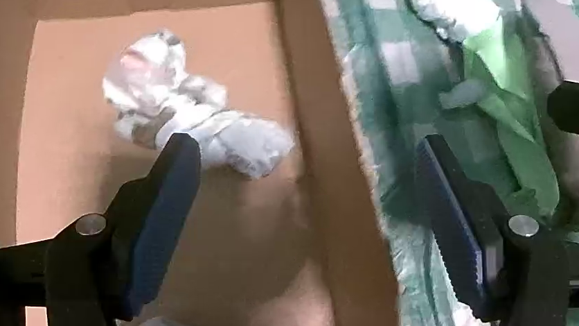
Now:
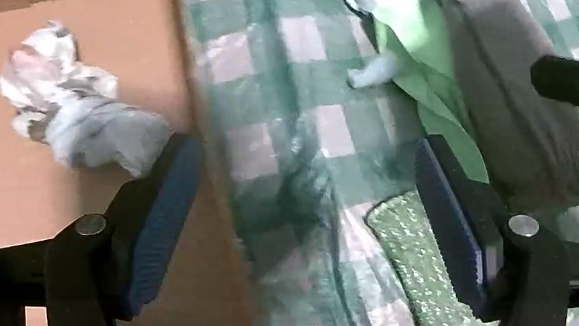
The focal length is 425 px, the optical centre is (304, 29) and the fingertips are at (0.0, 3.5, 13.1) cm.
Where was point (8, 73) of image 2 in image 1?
[113, 76]
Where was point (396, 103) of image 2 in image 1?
[478, 124]
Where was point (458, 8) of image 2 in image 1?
[541, 40]
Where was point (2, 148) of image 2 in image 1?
[100, 148]
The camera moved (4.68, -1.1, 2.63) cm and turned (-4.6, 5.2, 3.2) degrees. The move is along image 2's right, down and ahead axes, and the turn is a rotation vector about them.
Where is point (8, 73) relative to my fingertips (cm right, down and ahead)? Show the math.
Match in image 1: (113, 76)
Lens distortion: too large to triangulate
Estimated depth: about 23.9 cm
Right of the camera: about -20.3 cm
Down from the camera: about 3.0 cm
Offset = (right, down, depth) - fingertips = (-20.3, 3.0, 23.9) - (0.0, 3.5, 13.1) = (-20.3, -0.5, 10.8) cm
Between the fingers? no
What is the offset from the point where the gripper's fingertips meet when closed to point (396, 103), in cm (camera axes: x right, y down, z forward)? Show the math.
Match in image 1: (478, 124)
Lens distortion: too large to triangulate
Estimated depth: about 30.7 cm
Right of the camera: about 6.8 cm
Down from the camera: about 5.4 cm
Offset = (right, down, depth) - fingertips = (6.8, 5.4, 30.7) - (0.0, 3.5, 13.1) = (6.8, 1.9, 17.6) cm
Between the fingers? no
